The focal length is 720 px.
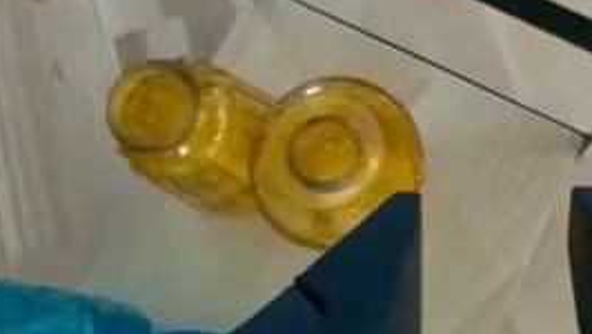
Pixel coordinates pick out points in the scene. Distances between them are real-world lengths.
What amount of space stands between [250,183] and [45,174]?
182 mm

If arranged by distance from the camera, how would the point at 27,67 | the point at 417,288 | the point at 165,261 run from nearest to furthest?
the point at 417,288 → the point at 165,261 → the point at 27,67

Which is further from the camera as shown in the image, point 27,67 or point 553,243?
point 27,67

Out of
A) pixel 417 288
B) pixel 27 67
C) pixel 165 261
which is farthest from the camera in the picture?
pixel 27 67

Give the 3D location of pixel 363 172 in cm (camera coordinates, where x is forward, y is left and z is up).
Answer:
(27.8, -2.7, -0.2)

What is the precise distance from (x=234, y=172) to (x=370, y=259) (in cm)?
24.1

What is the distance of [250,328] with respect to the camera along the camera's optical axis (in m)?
0.068

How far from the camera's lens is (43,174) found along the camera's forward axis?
0.463 metres

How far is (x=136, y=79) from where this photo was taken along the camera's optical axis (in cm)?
28.9

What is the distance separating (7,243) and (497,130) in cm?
29.1

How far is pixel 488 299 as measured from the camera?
35.3 centimetres

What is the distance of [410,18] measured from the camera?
0.428 meters

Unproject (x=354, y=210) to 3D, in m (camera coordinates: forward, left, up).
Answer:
(0.283, -0.024, -0.016)

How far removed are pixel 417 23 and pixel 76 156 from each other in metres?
0.218

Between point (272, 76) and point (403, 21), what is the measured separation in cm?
9.3

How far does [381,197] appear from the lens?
28.3 cm

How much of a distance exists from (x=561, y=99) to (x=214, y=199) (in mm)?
206

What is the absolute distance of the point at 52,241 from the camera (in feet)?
1.491

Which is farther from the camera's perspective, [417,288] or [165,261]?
[165,261]

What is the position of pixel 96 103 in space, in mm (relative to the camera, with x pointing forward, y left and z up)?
(463, 117, 40)

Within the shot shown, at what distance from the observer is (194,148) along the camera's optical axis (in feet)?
0.954

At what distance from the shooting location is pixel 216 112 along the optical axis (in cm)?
29.2
